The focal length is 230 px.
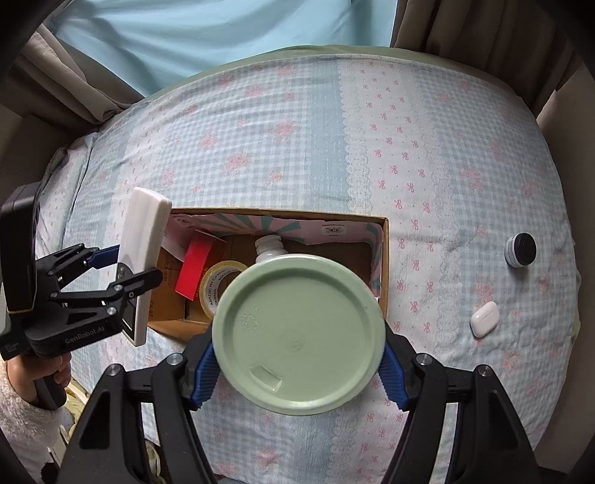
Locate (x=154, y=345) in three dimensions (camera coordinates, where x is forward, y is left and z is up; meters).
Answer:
(0.318, 0.250, -0.170)

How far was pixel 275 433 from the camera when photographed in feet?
0.921

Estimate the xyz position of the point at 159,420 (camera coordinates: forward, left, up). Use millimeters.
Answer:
(45, 42, -52)

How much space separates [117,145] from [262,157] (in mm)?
474

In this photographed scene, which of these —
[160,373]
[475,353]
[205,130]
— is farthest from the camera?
[205,130]

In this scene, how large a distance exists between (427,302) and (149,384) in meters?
0.319

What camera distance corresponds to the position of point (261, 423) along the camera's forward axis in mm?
286

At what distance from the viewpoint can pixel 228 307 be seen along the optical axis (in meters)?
0.088

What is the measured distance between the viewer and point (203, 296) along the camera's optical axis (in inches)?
10.99

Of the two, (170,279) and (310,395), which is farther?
(170,279)

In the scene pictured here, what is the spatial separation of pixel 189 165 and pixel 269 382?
16.94 inches

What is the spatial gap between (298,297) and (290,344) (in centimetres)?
2.0

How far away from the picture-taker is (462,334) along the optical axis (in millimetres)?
256

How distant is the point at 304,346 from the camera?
0.086 metres

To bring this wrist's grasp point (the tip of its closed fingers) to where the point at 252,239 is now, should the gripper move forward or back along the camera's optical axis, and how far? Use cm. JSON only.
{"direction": "forward", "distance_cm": 18.5}

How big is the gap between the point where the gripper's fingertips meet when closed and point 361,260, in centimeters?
17.9

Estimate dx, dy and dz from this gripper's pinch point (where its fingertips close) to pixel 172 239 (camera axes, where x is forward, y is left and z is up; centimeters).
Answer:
(15.5, 17.4, 4.9)

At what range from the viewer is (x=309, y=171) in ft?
1.067

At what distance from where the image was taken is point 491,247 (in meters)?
0.249

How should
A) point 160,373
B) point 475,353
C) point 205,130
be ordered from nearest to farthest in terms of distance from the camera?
point 160,373 → point 475,353 → point 205,130

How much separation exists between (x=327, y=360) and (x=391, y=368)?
0.027 m

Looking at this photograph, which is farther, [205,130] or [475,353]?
[205,130]

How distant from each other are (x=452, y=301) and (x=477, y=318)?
0.058 meters

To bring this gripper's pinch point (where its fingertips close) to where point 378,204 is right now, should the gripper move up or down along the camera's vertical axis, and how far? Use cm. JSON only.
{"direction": "up", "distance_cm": 9.7}

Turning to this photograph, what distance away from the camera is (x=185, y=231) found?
0.974 ft

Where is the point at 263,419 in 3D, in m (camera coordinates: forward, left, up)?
(0.289, 0.054, -0.274)

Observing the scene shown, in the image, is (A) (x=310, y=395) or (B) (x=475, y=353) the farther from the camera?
(B) (x=475, y=353)
